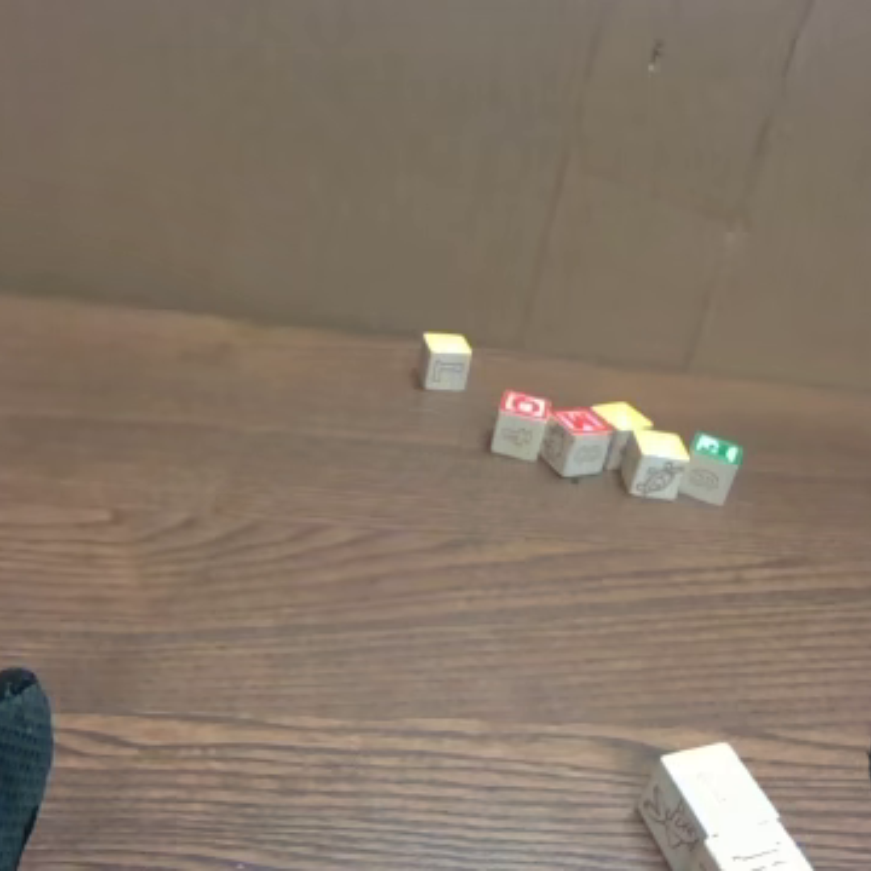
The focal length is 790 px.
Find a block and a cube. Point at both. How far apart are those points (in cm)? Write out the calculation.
Block: pixel (526, 410), depth ≈ 47.4 cm
Cube: pixel (714, 451), depth ≈ 47.5 cm
Offset in the image plane ≈ 11.7 cm
Depth offset = 47.5 - 47.4 = 0.1 cm
Distance = √(offset in the image plane² + depth offset²) = √(11.7² + 0.1²) = 11.7 cm
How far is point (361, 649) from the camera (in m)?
0.328
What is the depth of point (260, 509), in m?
0.399
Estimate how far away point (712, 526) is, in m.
0.459
